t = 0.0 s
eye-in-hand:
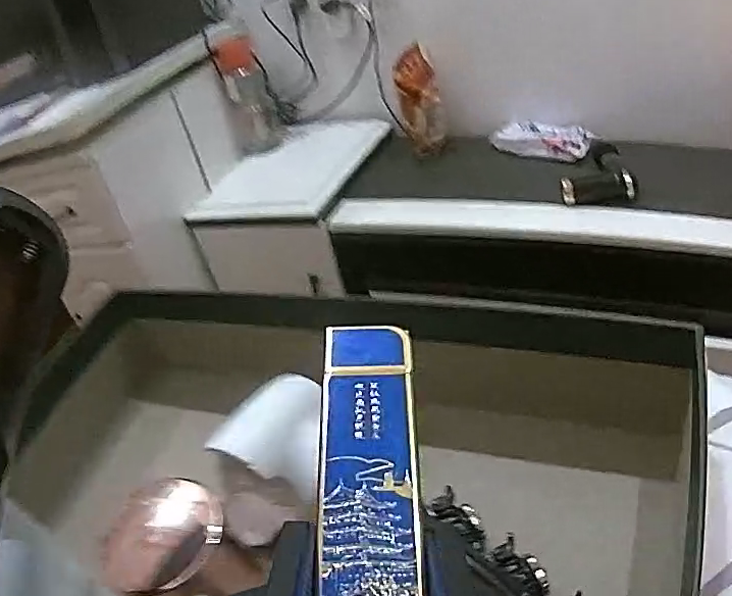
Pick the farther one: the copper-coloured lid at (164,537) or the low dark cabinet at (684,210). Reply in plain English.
Seen from the camera, of the copper-coloured lid at (164,537) and the low dark cabinet at (684,210) the further one is the low dark cabinet.
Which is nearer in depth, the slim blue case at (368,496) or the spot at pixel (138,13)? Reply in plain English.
Looking at the slim blue case at (368,496) and the spot at pixel (138,13), the camera sits closer to the slim blue case at (368,496).
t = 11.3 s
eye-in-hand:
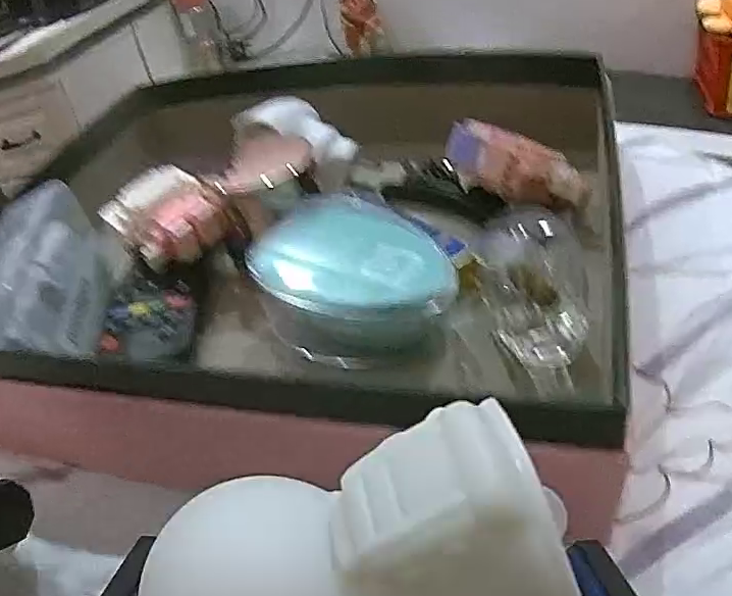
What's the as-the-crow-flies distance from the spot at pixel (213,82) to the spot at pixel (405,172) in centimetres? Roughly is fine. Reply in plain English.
Measured in 3D, the distance from the spot at pixel (213,82) to the spot at pixel (405,172) is 14 centimetres.
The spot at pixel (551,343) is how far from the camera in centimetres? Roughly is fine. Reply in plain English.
The spot at pixel (551,343) lies at roughly 19 centimetres from the camera.
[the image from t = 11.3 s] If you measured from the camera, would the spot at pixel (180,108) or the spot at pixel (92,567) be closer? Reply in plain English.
Depth-wise, of the spot at pixel (180,108) and the spot at pixel (92,567), the nearer is the spot at pixel (92,567).
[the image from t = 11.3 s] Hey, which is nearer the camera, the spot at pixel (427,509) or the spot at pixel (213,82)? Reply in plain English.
The spot at pixel (427,509) and the spot at pixel (213,82) differ in depth, and the closer of them is the spot at pixel (427,509).
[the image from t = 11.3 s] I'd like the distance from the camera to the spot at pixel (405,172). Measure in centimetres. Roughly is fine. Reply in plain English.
From the look of it, the spot at pixel (405,172) is 29 centimetres from the camera.
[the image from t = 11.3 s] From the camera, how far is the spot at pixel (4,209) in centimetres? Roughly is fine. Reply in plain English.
The camera is separated from the spot at pixel (4,209) by 28 centimetres.
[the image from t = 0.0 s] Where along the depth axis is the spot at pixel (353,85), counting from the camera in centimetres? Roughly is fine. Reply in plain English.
Relative to the camera, the spot at pixel (353,85) sits at a depth of 131 centimetres.
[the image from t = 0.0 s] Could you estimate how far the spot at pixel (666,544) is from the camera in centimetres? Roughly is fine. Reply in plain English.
The spot at pixel (666,544) is at a depth of 19 centimetres.
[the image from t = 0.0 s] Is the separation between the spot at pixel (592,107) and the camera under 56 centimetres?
no
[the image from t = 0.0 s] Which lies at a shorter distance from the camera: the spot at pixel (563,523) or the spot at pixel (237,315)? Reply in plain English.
The spot at pixel (563,523) and the spot at pixel (237,315) differ in depth, and the closer of them is the spot at pixel (563,523).
